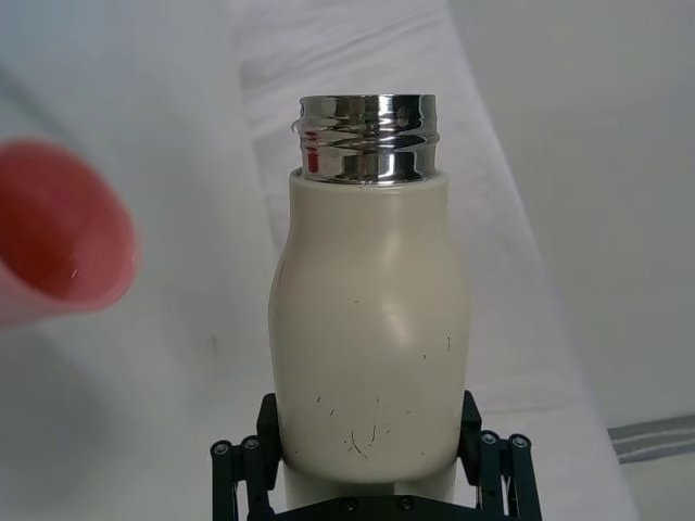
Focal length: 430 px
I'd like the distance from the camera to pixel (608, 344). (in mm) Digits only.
689
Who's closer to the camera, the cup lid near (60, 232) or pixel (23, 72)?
cup lid near (60, 232)
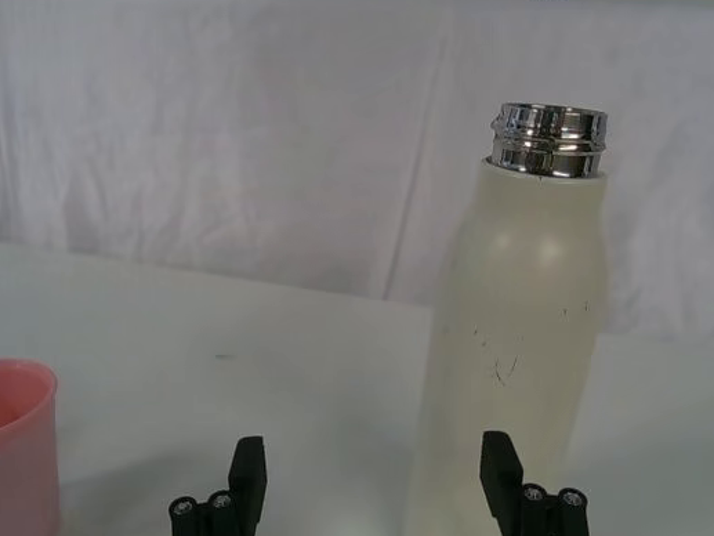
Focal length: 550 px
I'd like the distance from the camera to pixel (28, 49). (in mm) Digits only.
647
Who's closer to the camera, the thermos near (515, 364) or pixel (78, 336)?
thermos near (515, 364)
